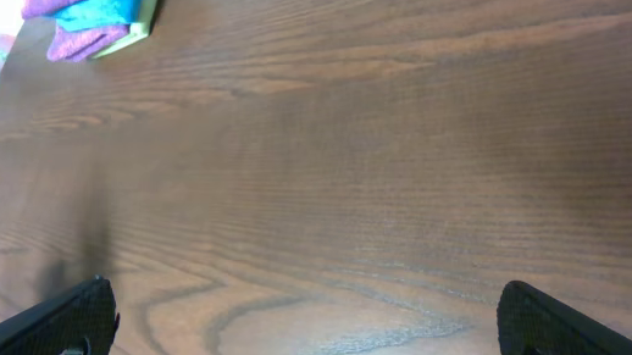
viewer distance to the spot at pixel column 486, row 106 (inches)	10.5
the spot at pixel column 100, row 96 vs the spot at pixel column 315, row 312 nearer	spot at pixel column 315, row 312
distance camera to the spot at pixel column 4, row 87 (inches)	31.1
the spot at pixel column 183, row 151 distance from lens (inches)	16.3
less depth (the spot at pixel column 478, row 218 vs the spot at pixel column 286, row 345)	spot at pixel column 478, row 218
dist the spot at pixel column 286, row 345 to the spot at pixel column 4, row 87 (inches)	34.0
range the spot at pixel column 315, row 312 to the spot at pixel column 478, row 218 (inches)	5.0
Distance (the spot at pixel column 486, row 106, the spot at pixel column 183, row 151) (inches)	11.6
